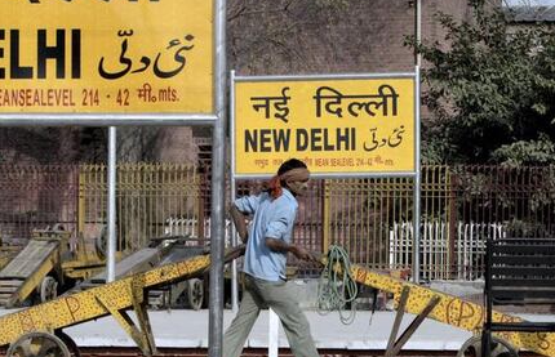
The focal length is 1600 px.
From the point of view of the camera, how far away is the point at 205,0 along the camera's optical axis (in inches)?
383

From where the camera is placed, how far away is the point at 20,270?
25.3m

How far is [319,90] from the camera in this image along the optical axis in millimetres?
20783

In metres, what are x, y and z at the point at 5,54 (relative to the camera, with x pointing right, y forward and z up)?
(-1.67, 9.85, 0.76)

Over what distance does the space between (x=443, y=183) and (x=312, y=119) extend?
6.22 metres

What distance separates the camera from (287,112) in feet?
68.1

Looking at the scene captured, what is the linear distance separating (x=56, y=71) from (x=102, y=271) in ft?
59.0

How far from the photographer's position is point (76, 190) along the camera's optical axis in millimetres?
27295

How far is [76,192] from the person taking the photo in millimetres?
27309

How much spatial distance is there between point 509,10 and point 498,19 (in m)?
3.38

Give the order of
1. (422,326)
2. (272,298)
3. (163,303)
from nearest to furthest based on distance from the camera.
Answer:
(272,298)
(422,326)
(163,303)

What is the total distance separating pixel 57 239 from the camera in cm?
2675

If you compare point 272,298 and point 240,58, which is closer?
point 272,298

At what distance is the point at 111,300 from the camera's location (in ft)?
37.3

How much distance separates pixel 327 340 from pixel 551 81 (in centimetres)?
1778

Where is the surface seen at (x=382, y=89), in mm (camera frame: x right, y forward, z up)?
(1357, 20685, 1148)

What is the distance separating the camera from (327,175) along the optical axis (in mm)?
20275

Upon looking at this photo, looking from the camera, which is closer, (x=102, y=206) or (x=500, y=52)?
(x=102, y=206)

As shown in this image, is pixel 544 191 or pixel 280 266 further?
pixel 544 191

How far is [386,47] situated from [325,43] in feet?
4.63

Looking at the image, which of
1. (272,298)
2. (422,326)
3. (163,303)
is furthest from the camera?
(163,303)

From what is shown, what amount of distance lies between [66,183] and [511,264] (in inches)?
714

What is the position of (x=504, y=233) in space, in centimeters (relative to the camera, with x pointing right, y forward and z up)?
(376, 2654, -92)
